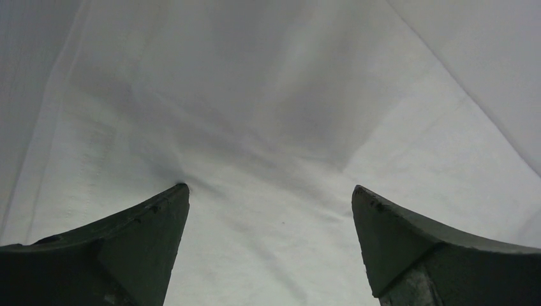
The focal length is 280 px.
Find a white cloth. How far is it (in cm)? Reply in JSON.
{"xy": [275, 102], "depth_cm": 14.1}
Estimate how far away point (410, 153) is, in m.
0.18
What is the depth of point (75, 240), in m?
0.07
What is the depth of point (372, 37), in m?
0.13
